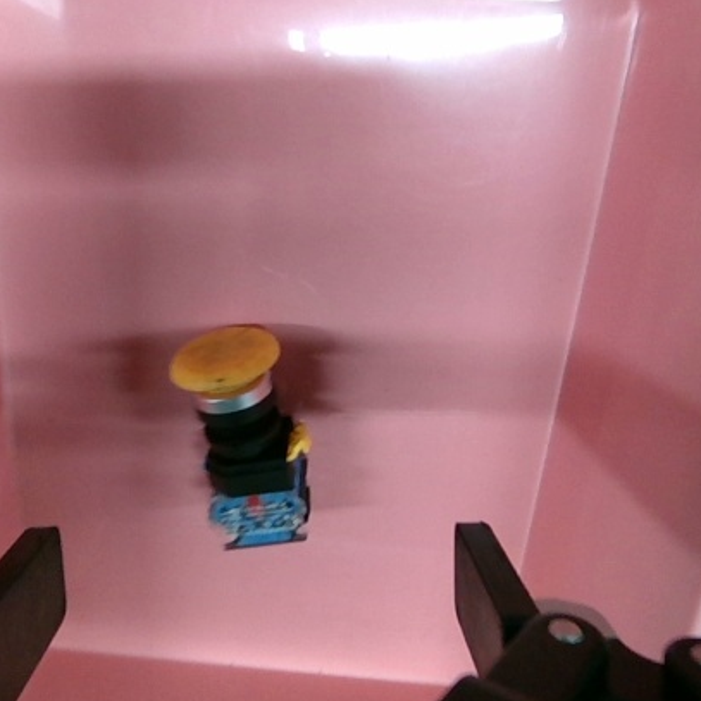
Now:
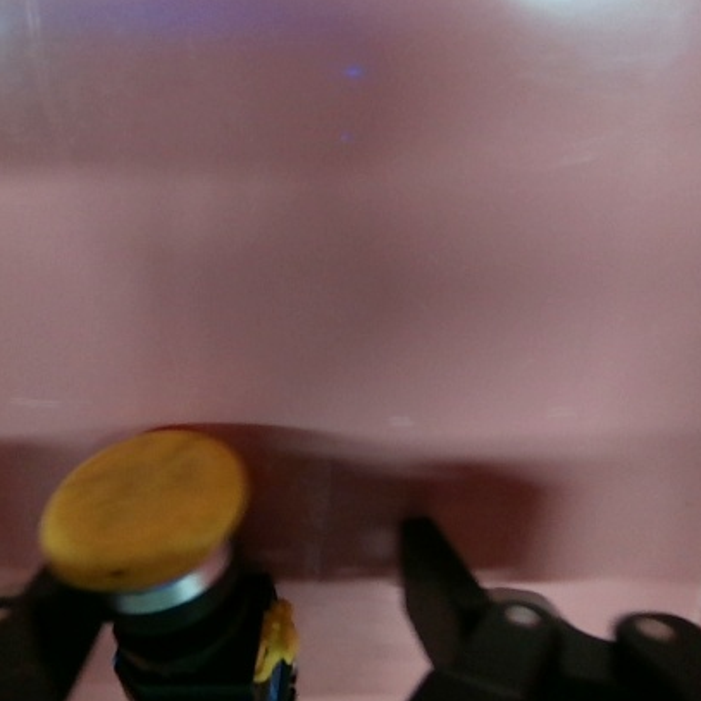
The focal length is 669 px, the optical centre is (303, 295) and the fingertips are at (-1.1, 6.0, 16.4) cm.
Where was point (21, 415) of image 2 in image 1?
[144, 323]
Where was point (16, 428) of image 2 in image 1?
[141, 330]
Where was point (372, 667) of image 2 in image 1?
[356, 485]
